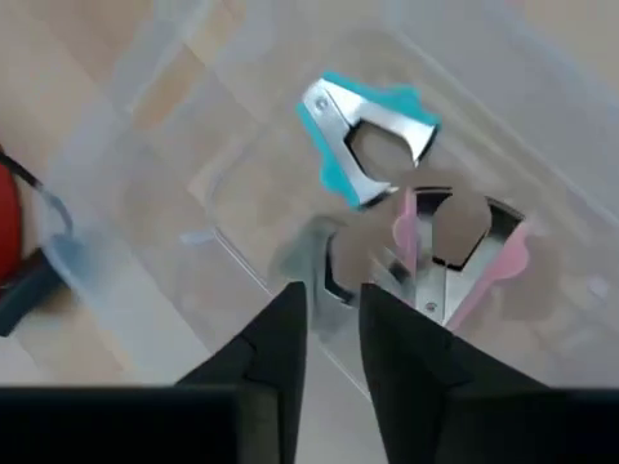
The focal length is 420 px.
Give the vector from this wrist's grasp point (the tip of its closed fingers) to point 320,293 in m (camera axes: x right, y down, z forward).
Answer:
(-0.002, 0.008, 0.076)

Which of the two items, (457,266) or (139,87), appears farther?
(139,87)

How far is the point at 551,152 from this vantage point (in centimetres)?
15.9

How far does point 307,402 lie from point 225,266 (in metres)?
0.073

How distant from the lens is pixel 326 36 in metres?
0.177

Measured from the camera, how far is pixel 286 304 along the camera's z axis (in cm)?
8.9

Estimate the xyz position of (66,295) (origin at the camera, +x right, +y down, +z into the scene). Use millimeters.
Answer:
(-132, 35, 221)

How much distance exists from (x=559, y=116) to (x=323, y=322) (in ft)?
0.407

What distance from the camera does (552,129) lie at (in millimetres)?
159

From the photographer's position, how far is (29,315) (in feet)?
0.750

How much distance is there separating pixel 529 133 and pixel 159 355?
194mm

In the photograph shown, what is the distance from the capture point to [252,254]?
0.192 metres

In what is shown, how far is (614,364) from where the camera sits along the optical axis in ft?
0.521

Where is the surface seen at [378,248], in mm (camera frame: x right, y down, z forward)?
(29, 7, 178)

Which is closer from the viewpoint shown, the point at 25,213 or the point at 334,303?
the point at 334,303

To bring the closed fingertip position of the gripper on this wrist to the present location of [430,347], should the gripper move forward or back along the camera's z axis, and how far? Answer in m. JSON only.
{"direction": "back", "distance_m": 0.038}

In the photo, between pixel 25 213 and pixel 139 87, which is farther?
pixel 25 213

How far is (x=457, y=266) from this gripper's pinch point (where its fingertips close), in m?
0.068

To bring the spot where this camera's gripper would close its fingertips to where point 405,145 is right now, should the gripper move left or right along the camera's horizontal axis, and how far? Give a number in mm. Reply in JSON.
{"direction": "right", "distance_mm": 29}

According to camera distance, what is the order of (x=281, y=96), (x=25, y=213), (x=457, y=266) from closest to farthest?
(x=457, y=266) < (x=281, y=96) < (x=25, y=213)

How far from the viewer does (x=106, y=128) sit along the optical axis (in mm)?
208

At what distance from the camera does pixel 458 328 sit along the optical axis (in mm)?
171

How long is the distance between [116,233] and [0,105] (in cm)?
10.2

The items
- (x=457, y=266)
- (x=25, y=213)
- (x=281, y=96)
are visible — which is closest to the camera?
(x=457, y=266)

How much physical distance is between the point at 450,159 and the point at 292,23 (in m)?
0.089

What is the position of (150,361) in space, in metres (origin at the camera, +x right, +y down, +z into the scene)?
(-0.081, 0.066, 0.210)

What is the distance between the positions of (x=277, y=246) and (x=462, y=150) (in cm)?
8.7
